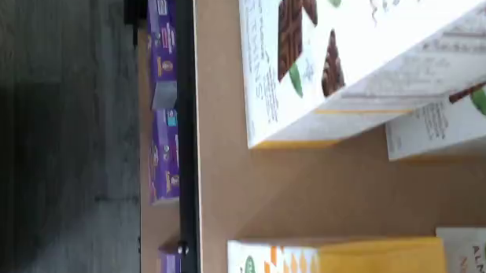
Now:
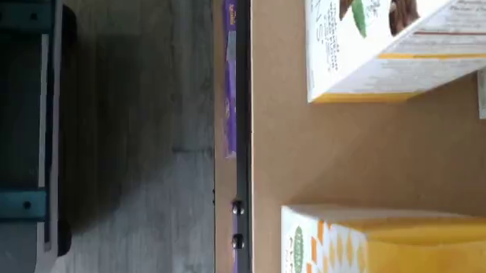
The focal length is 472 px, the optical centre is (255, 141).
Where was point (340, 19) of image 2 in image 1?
[279, 81]
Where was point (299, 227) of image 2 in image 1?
[249, 256]
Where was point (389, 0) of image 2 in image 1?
[321, 71]
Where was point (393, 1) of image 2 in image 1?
[324, 71]
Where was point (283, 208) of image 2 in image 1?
[230, 242]
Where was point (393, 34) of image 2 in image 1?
[325, 96]
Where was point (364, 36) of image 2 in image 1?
[301, 96]
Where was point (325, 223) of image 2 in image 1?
[277, 247]
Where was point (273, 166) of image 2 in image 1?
[219, 206]
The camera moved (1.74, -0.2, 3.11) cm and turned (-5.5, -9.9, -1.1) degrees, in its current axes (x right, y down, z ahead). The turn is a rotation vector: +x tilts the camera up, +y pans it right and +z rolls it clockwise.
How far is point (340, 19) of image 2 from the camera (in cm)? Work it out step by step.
Same point in image 1: (279, 81)
Lens distortion: small
With the camera's turn undone = (279, 81) rotated by (5.5, 9.9, 1.1) degrees = (365, 33)
Disparity in x = 365 - 340 = 25 px
Pixels from centre = 365 - 255 = 110 px
Depth = (focal length * move right - pixels from centre * move ahead) / disparity = (472 * 1.74 - 110 * 3.11) / 25 = (821.28 - 342.1) / 25 = 479.18 / 25 = 19.2 cm
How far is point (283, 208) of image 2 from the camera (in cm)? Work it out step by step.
Same point in image 1: (230, 242)
Lens distortion: small
With the camera's turn undone = (230, 242) rotated by (5.5, 9.9, 1.1) degrees = (310, 196)
Disparity in x = 310 - 283 = 27 px
Pixels from centre = 310 - 255 = 55 px
Depth = (focal length * move right - pixels from centre * move ahead) / disparity = (472 * 1.74 - 55 * 3.11) / 27 = (821.28 - 171.05) / 27 = 650.23 / 27 = 24.1 cm
